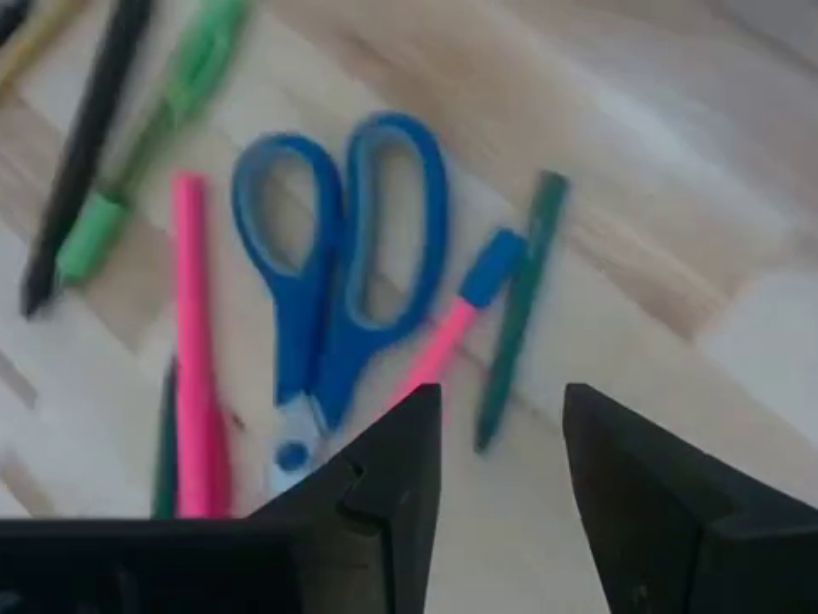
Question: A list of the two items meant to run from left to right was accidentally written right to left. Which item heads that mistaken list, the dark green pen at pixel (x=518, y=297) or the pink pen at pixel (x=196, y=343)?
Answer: the dark green pen

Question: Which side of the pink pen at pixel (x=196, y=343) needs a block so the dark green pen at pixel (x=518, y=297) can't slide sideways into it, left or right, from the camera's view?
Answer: right

